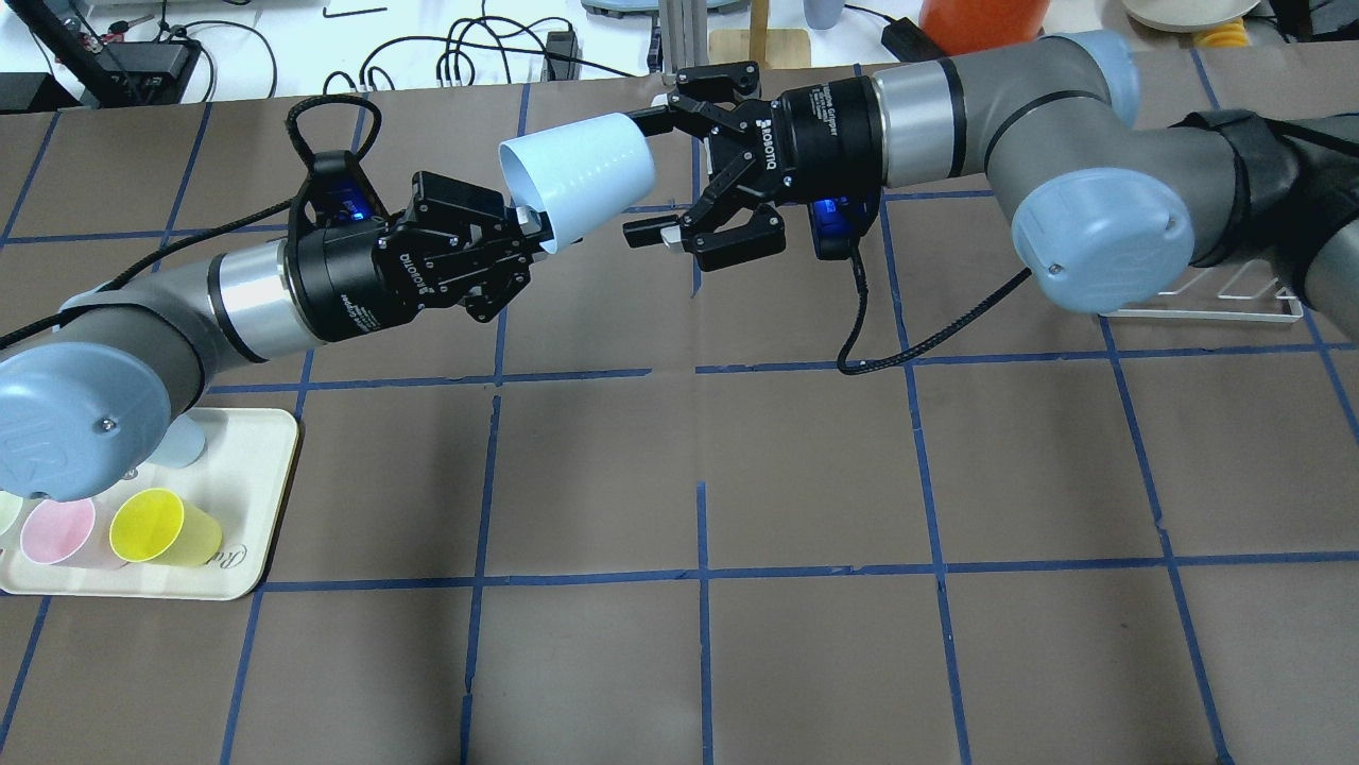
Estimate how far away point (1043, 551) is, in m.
0.775
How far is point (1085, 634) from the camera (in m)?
0.743
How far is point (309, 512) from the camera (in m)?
0.836
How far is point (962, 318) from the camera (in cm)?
88.0
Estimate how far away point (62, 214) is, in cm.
104.0
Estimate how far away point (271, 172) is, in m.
1.046
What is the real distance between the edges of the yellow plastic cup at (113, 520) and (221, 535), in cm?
10.0
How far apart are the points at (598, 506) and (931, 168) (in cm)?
51.3
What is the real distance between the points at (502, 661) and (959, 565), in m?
0.483
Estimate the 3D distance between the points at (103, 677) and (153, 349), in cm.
57.7
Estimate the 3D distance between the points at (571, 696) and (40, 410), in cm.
52.9
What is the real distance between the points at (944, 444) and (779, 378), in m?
0.198
